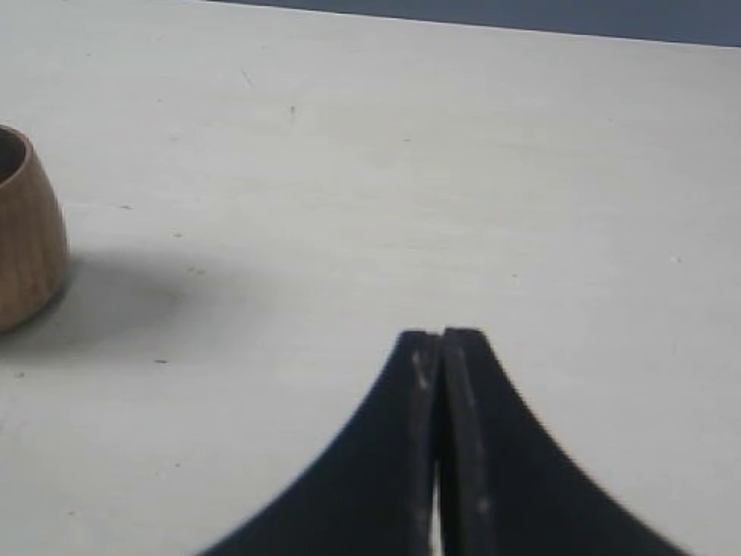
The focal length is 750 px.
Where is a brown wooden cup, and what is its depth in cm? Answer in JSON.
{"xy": [2, 230], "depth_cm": 29.8}
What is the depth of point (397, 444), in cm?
8.2
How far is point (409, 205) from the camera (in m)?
0.441
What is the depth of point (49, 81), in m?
0.517
